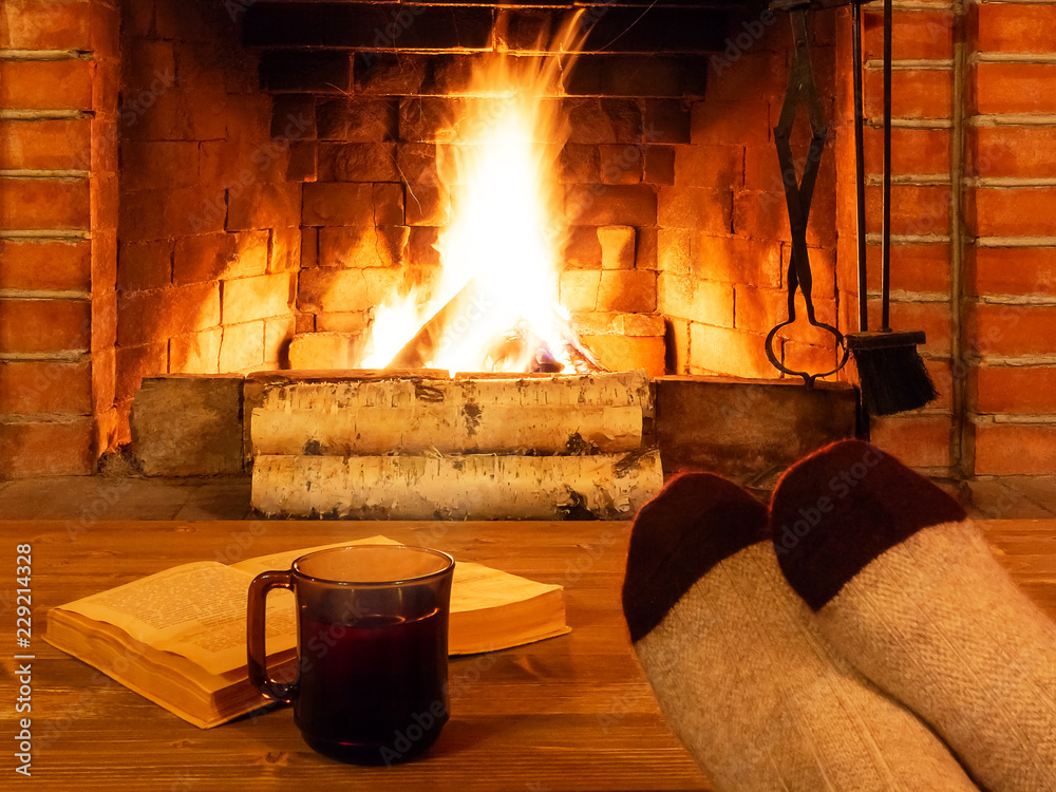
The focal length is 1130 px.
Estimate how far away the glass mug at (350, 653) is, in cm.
56.2
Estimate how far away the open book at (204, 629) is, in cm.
68.0
